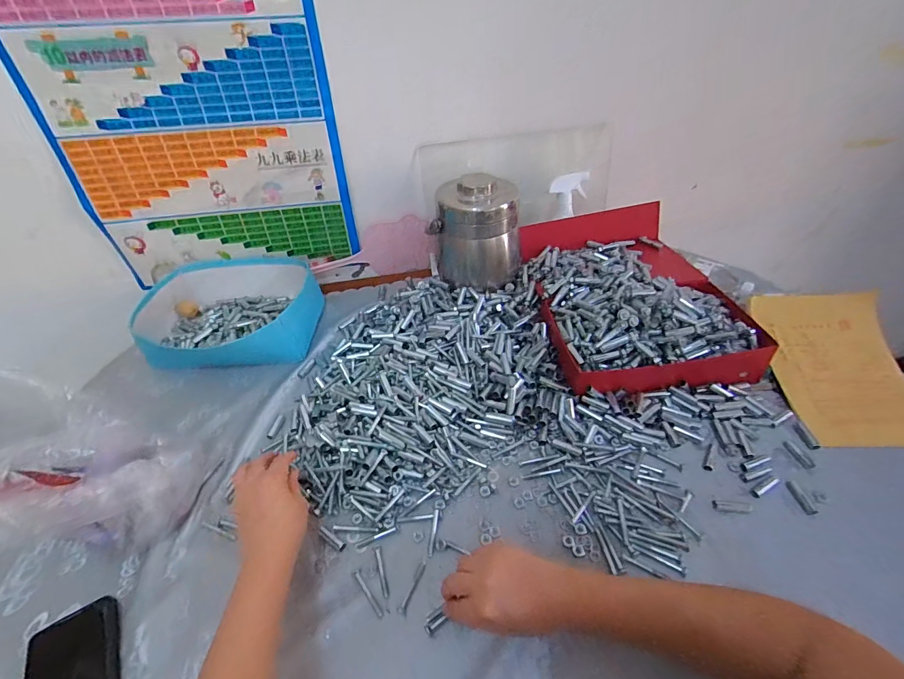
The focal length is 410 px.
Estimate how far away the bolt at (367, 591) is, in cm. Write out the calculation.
Endpoints: (355, 570), (382, 617)
Physical size ≈ 5.9 cm
Apparent size = √((382 − 355)² + (617 − 570)²) = 54 px
Depth = focal length × physical size / apparent size = 410 × 5.9 / 54 = 44.8 cm
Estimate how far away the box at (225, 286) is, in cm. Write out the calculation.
Endpoints: (129, 320), (323, 310)
Physical size ≈ 36.9 cm
Apparent size = √((323 − 129)² + (320 − 310)²) = 194 px
Depth = focal length × physical size / apparent size = 410 × 36.9 / 194 = 78.0 cm
